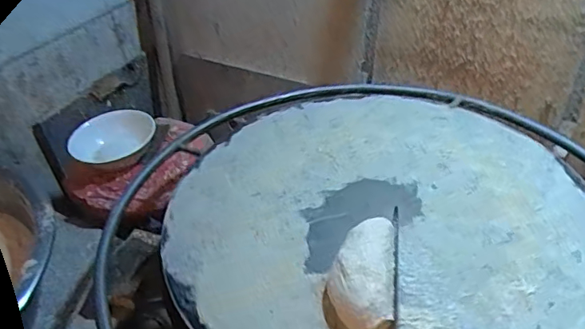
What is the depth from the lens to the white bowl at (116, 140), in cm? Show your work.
Edges: (67, 151), (155, 122)
Physical span across the view ≈ 20.9 cm
Span in pixels = √((155 − 67)² + (151 − 122)²) = 93 px
Focal length ≈ 510 px
Depth = focal length × physical span ÷ span in pixels = 510 × 20.9 ÷ 93 = 114.6 cm
